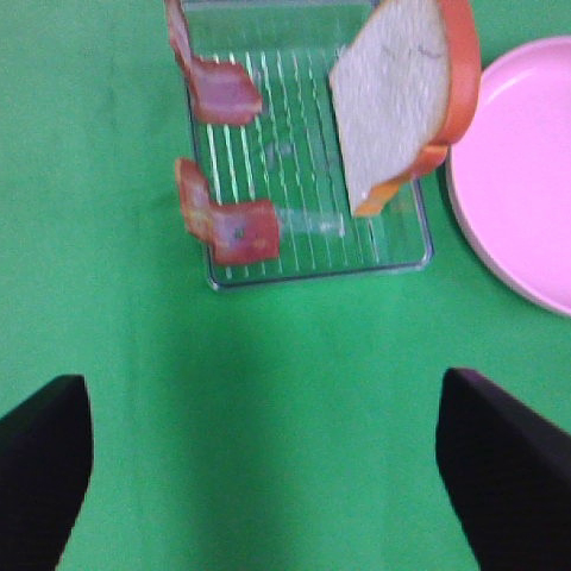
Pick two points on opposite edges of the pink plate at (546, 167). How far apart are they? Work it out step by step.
Physical size ≈ 19.6 cm
Edge pixels: (547, 39), (547, 307)
Size in the image = 307 − 39 = 268 px
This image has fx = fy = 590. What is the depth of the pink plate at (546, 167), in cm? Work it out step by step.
Depth = focal length × physical size ÷ size in the image = 590 × 19.6 ÷ 268 = 43.1 cm
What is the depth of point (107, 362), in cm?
35.3
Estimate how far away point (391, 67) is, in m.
0.339
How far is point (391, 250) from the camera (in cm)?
40.0
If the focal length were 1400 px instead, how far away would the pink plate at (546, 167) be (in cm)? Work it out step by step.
Depth = focal length × physical size ÷ size in the image = 1400 × 19.6 ÷ 268 = 102.4 cm
